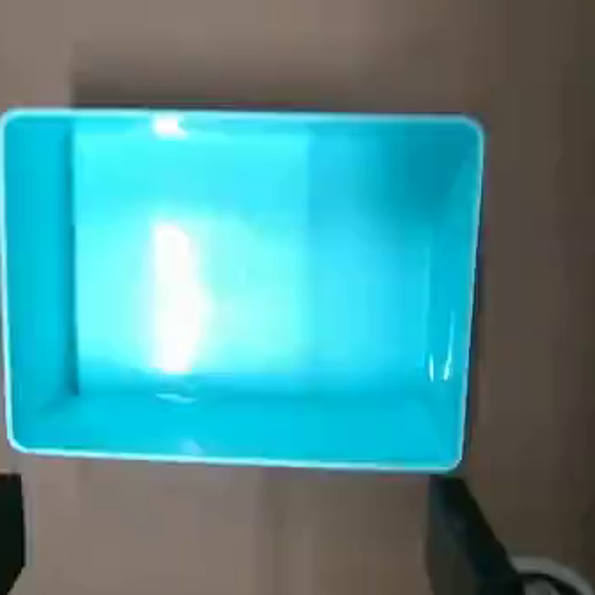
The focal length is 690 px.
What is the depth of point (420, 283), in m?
0.563
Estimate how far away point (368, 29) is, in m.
0.537
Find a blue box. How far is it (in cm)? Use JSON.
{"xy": [237, 286], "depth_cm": 56.9}
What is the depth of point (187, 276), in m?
0.569
